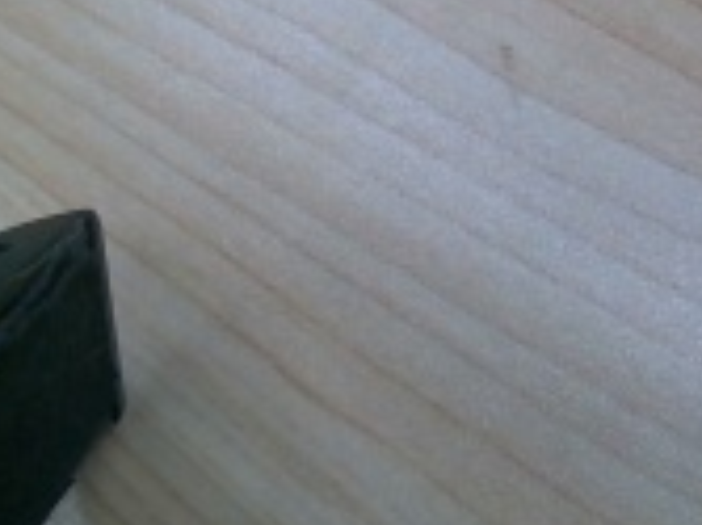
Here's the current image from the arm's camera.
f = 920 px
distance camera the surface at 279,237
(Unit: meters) Around 0.108 m.
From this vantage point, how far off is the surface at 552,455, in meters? I'd estimate 0.095 m.
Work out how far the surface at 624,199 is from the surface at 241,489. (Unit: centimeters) Around 5.3 cm, point to point.
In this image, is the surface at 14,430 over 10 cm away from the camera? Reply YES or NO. NO
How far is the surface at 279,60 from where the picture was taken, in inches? Looks like 4.6 in.
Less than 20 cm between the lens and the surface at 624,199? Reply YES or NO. YES
